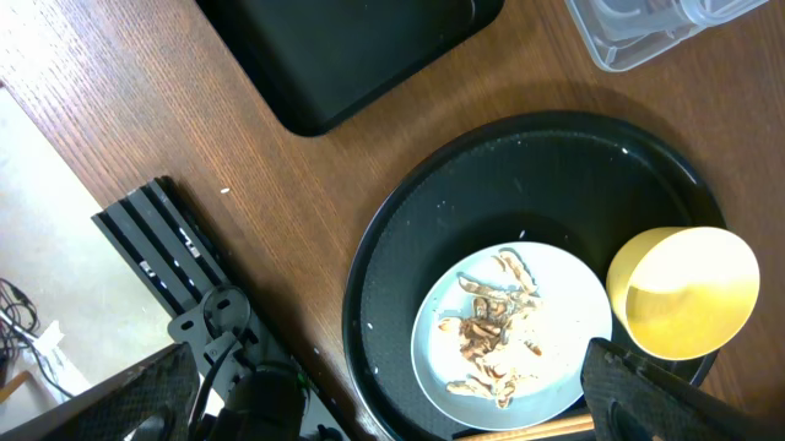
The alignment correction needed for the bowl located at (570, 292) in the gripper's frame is 6.5 in right and 5.9 in down.
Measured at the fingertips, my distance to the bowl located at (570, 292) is 12.8 in.
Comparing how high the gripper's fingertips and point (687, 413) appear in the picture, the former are higher.
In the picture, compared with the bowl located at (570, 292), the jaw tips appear lower.
